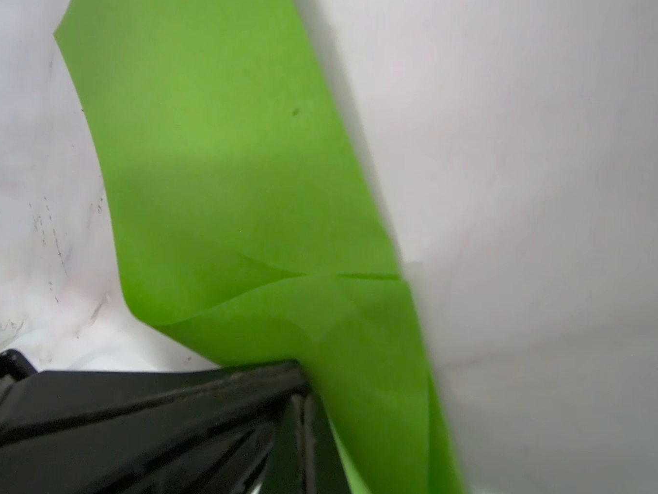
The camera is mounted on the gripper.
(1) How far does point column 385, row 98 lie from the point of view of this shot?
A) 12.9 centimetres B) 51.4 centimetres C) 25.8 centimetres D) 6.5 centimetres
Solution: D
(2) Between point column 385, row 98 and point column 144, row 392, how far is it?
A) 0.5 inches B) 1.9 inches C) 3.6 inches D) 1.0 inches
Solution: C
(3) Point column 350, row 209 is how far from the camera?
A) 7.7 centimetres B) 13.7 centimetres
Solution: A
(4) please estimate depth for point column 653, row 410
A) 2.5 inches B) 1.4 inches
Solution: A
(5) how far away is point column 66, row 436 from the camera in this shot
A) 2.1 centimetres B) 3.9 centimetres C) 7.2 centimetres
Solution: C
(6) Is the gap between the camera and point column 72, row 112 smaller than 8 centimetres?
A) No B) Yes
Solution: A
